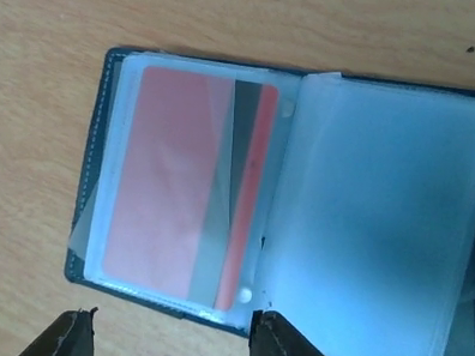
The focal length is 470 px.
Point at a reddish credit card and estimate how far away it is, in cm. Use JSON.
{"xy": [199, 136], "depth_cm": 17.9}
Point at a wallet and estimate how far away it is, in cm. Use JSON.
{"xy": [337, 201], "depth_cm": 16.0}
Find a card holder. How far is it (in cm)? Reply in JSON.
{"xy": [239, 103], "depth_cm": 17.4}
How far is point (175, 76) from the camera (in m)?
0.183
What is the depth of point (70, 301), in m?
0.211
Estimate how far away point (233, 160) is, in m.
0.174
